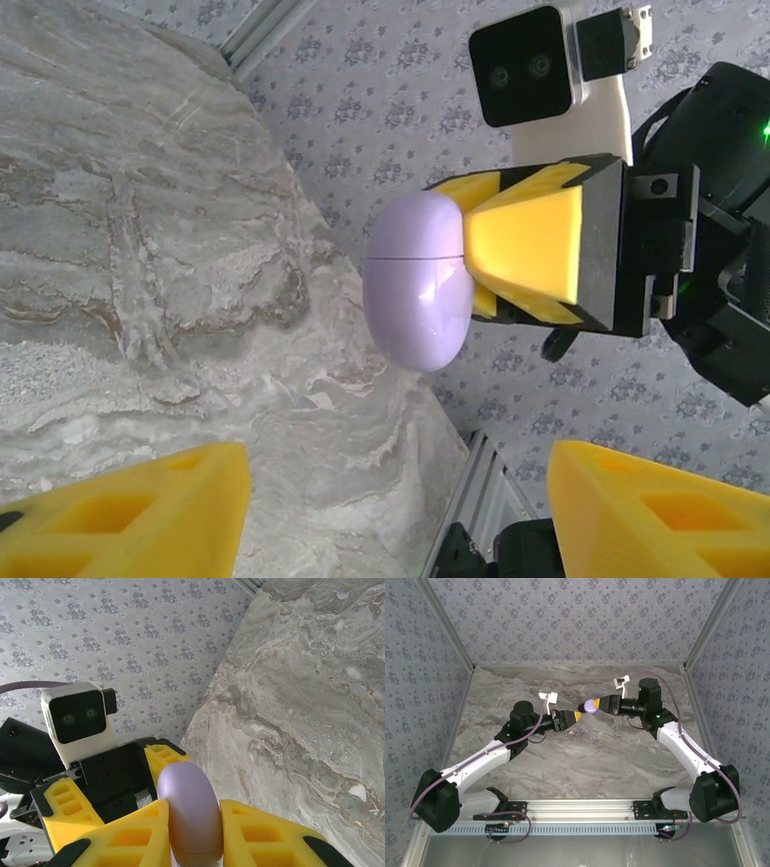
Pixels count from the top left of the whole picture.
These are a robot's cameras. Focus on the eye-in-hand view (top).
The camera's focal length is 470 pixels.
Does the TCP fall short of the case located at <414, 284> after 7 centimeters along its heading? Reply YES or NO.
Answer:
NO
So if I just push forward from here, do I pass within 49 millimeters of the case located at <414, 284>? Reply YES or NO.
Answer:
YES
